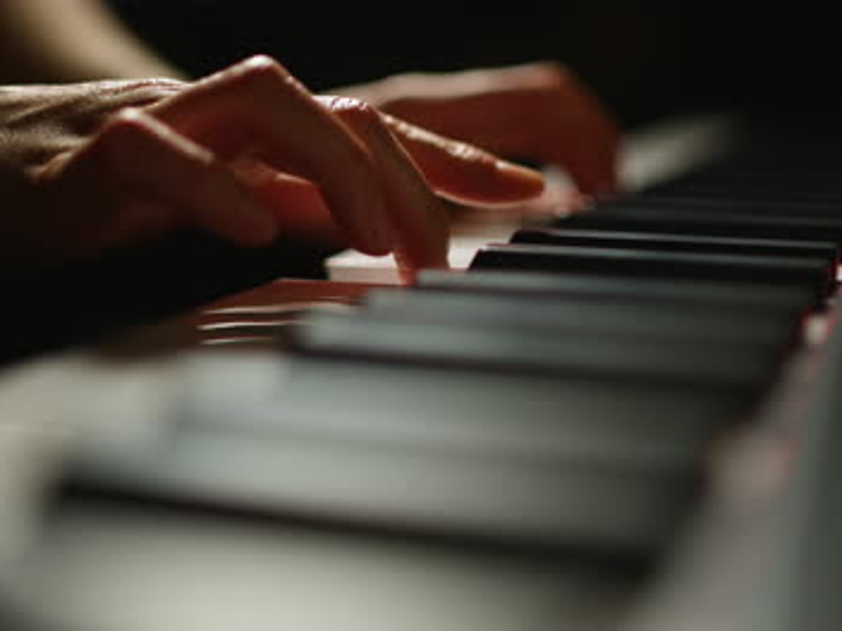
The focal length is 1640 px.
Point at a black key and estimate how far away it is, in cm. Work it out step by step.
Pixel: (429, 455)
Opposite edges: (80, 450), (697, 460)
Apparent size = √((697 - 80)² + (460 - 450)²) = 617 px
True size ≈ 9.0 cm
Depth = focal length × true size / apparent size = 1640 × 9.0 / 617 = 23.9 cm
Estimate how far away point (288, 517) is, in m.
0.227
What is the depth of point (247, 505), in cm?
22.8
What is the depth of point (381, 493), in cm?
23.0
